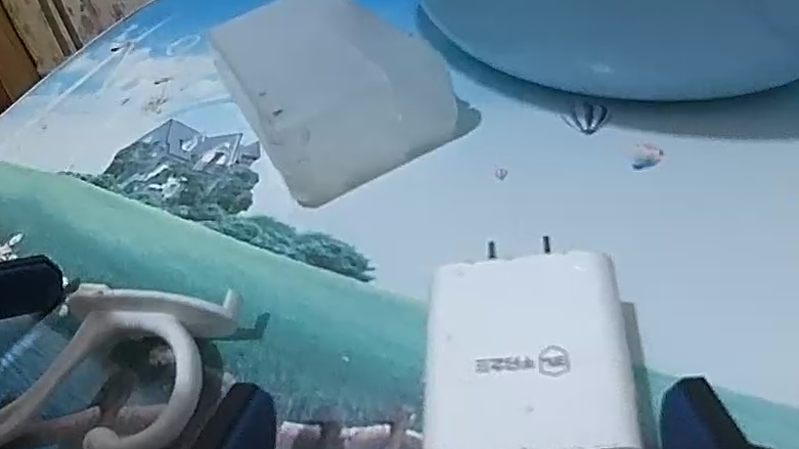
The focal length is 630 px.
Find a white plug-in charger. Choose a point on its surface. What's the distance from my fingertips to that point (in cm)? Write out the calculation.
Where the fingertips would meet: pixel (473, 393), depth ≈ 12.9 cm
White plug-in charger: pixel (528, 373), depth ≈ 10.7 cm
Forward = object depth - fingertip depth = 10.7 - 12.9 = -2.2 cm
Right of the fingertips ≈ 0.9 cm
Down from the fingertips ≈ -1.0 cm
Total distance = √(forward² + right² + down²) = √((-2.2)² + 0.9² + (-1.0)²) = 2.6 cm
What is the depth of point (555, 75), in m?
0.20
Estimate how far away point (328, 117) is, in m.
0.18
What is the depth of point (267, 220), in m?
0.19
